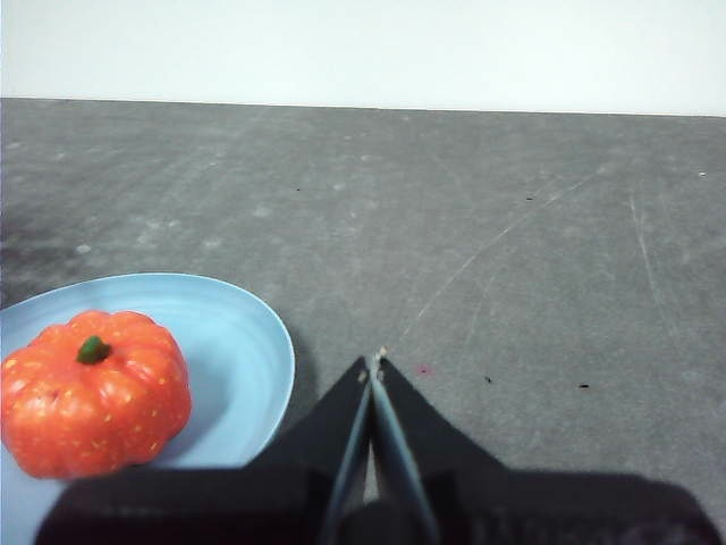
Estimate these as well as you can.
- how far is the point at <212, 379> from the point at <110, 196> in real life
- 0.29 meters.
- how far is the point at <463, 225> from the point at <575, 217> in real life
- 0.10 meters.
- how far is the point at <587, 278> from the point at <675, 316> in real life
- 0.06 meters.
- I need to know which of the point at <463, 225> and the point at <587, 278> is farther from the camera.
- The point at <463, 225>.
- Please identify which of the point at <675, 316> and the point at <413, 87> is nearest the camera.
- The point at <675, 316>.
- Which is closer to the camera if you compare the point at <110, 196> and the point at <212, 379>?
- The point at <212, 379>.
